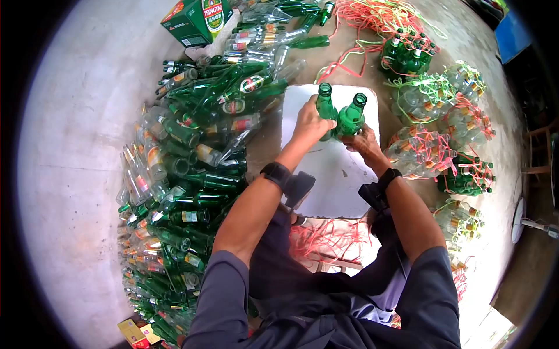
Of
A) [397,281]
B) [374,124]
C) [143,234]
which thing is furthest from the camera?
[143,234]

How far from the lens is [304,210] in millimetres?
560

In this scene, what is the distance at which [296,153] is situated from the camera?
0.338 metres

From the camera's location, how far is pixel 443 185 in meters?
0.660

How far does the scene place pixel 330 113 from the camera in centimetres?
38.7

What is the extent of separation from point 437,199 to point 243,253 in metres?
0.930

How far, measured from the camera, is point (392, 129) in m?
0.762

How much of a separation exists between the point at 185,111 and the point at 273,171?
591 mm

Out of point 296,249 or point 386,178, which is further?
point 296,249

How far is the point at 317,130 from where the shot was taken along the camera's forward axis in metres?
0.348

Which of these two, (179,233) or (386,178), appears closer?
(386,178)

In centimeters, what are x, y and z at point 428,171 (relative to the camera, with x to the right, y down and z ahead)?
(53.7, -1.3, 55.4)

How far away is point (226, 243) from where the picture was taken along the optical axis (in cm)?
25.4

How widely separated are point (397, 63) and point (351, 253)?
0.912m

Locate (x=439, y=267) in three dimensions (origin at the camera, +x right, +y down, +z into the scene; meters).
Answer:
(0.219, 0.137, 0.169)

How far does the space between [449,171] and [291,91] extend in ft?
2.552

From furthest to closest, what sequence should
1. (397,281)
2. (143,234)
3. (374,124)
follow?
(143,234) > (374,124) > (397,281)

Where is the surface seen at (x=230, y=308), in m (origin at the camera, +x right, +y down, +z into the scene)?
(-0.080, 0.175, 0.177)

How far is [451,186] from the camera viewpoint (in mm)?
587

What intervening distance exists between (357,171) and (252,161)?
49.3cm

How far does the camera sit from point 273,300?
0.381 m

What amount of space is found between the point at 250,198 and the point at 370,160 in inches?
10.82
